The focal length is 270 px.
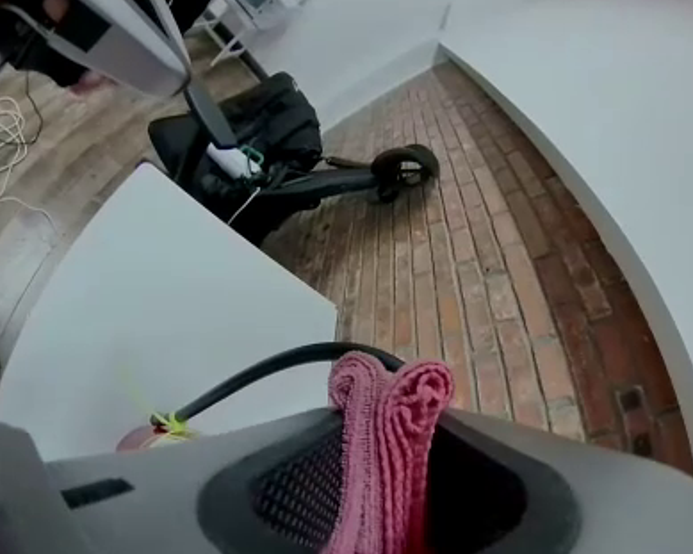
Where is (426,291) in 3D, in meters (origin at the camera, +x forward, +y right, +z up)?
(0.651, 0.199, -0.036)

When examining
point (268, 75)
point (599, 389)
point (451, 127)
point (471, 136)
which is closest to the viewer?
point (599, 389)

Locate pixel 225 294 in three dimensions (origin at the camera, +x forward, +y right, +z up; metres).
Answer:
(0.536, -0.245, -0.035)

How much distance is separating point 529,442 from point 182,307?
1.730ft

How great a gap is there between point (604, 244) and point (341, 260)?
776 millimetres

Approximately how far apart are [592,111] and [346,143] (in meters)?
1.485

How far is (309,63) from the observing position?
191.8 cm

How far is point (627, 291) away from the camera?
33.7 centimetres

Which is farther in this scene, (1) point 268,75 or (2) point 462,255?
(1) point 268,75

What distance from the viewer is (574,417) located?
1.027ft

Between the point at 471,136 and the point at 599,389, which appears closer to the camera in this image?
the point at 599,389

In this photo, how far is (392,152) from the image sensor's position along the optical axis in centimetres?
66.6

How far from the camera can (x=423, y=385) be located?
9.2cm

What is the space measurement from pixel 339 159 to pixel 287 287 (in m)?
0.659

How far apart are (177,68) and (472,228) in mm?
693

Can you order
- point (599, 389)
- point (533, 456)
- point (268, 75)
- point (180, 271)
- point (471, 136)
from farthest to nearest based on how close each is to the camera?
point (268, 75), point (471, 136), point (180, 271), point (599, 389), point (533, 456)

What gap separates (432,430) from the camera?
0.085 meters

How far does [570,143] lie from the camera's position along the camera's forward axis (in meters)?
0.417

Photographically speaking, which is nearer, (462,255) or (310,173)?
(462,255)

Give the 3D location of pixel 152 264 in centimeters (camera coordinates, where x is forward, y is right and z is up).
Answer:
(43.4, -34.0, 2.2)

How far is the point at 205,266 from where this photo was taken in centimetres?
52.0

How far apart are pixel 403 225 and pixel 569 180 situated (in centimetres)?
50.1

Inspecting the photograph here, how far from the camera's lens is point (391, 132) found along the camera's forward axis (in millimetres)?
1355
